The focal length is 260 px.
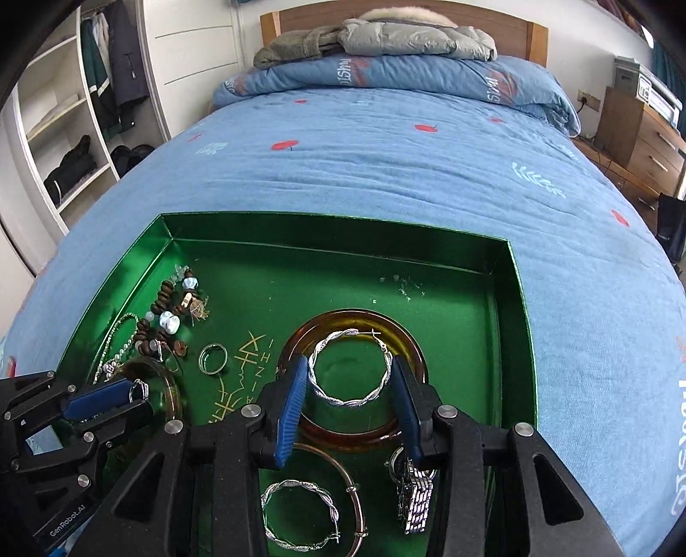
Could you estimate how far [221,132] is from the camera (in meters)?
0.491

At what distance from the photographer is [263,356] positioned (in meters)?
0.144

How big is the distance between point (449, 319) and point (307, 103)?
0.730 meters

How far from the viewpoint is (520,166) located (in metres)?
0.315

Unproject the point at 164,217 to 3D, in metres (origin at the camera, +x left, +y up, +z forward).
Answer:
(0.177, 0.072, 0.200)

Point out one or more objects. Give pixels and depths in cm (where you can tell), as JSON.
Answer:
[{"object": "bed", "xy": [386, 171], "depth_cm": 28.0}, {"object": "twisted silver hoop earring", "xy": [350, 400]}, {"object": "amber bangle", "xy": [355, 438]}, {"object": "watch", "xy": [413, 501], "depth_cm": 7.9}, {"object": "wardrobe", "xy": [72, 128]}, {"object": "green tray", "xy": [509, 309], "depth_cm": 13.2}]

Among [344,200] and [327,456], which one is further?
[344,200]

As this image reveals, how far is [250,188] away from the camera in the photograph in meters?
0.271

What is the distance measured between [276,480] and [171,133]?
1476mm

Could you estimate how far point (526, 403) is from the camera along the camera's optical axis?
92mm

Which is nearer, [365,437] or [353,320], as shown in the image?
[365,437]

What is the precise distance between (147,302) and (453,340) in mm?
233

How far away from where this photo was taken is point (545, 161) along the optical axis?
345mm

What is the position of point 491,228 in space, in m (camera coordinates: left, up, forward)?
(-0.130, 0.058, 0.212)

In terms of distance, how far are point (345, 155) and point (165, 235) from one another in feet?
0.785

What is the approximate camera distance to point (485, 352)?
0.138 metres

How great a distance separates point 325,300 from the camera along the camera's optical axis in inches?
6.57
